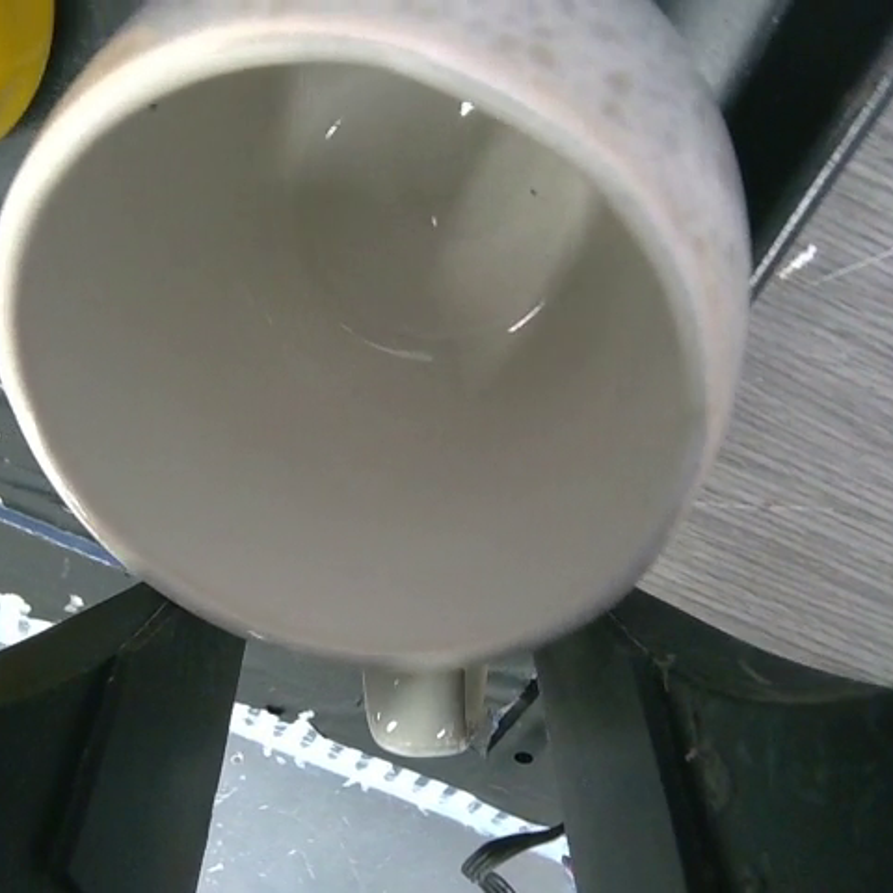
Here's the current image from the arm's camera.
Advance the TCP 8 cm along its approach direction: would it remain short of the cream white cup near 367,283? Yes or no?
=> no
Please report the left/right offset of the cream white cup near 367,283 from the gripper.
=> left: 0.4 cm
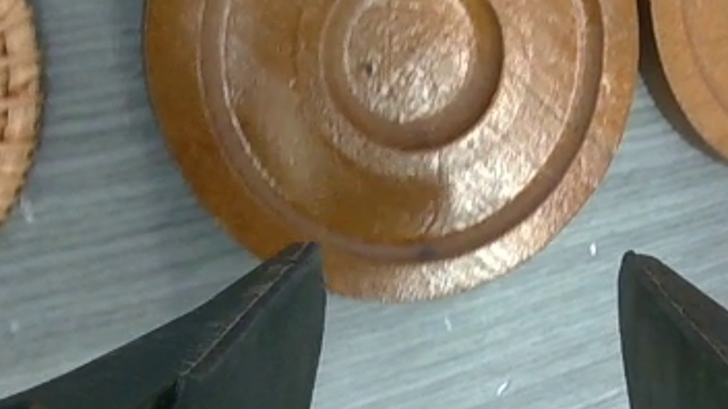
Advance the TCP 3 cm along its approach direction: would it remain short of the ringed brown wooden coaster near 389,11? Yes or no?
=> yes
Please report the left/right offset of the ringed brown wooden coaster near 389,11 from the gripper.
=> left: 1.7 cm
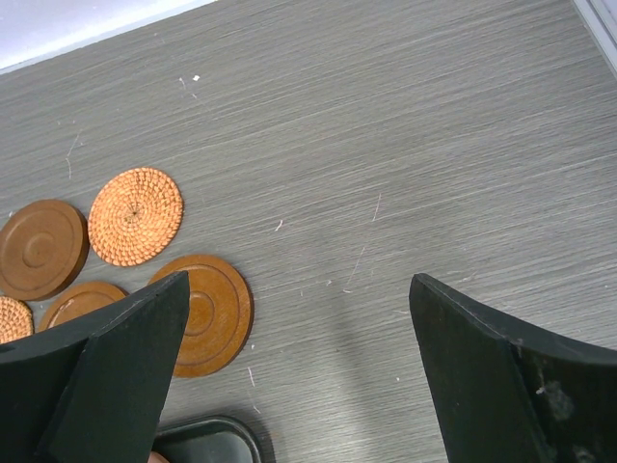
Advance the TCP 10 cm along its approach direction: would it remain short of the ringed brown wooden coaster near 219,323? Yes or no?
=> no
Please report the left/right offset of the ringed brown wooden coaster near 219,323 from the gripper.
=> left: 7.2 cm
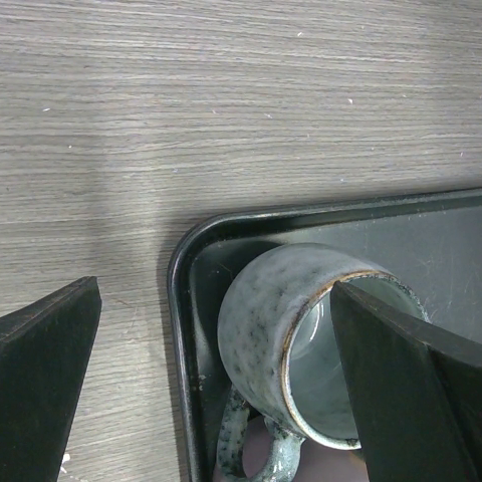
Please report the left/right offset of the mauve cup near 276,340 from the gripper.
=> right: 2.5 cm
